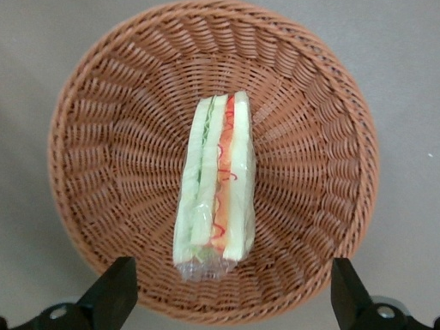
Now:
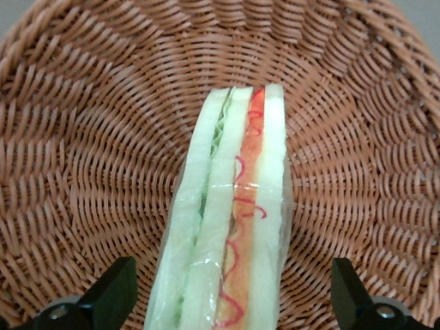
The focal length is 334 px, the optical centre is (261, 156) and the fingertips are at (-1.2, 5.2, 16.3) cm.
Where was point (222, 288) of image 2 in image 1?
[213, 220]
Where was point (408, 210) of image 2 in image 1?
[343, 165]
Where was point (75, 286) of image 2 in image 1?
[130, 240]
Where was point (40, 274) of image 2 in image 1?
[107, 233]
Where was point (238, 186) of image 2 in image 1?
[219, 162]
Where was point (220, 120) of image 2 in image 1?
[207, 121]
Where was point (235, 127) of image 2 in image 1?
[216, 124]
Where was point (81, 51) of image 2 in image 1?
[111, 85]
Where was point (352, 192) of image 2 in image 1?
[307, 157]
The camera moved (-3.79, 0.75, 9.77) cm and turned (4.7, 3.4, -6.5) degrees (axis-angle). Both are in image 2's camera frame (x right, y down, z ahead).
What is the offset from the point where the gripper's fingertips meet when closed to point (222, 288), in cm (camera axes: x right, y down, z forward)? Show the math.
Same point in image 1: (213, 220)
Lens distortion: small
With the camera's turn undone = (213, 220) rotated by (-4.7, -3.4, 6.5) degrees = (183, 243)
Disparity in y = 243 - 288 = -45 px
Pixels from centre = 243 - 156 = 87 px
Depth = (focal length × move down - pixels from centre × move ahead) / disparity = (334 × 0.75 - 87 × 9.77) / (-45) = (250.5 - 849.99) / (-45) = -599.49 / (-45) = 13.3 cm
Right of the camera = (x - centre x) × depth / focal length = (222 - 261) × 13.3 / 334 = -1.6 cm
Down from the camera = (y - centre y) × depth / focal length = (288 - 156) × 13.3 / 334 = 5.3 cm
Offset = (right, down, depth) - fingertips = (-1.6, 5.3, 13.3) - (-1.2, 5.2, 16.3) = (-0.4, 0.1, -3.0) cm
Would closing now pinch that exact spot? maybe
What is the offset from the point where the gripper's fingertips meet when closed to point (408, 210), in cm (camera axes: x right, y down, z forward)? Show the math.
Same point in image 1: (343, 165)
Lens distortion: small
With the camera's turn undone = (343, 165) rotated by (-4.7, -3.4, 6.5) degrees = (320, 200)
Disparity in x = 320 - 408 = -88 px
Pixels from centre = 320 - 261 = 59 px
Depth = (focal length × move right - pixels from centre × move ahead) / disparity = (334 × (-3.79) - 59 × 9.77) / (-88) = (-1265.86 - 576.43) / (-88) = -1842.29 / (-88) = 20.9 cm
Right of the camera = (x - centre x) × depth / focal length = (408 - 261) × 20.9 / 334 = 9.2 cm
Down from the camera = (y - centre y) × depth / focal length = (210 - 156) × 20.9 / 334 = 3.4 cm
Offset = (right, down, depth) - fingertips = (9.2, 3.4, 20.9) - (-1.2, 5.2, 16.3) = (10.4, -1.8, 4.6) cm
Would closing now pinch that exact spot? no
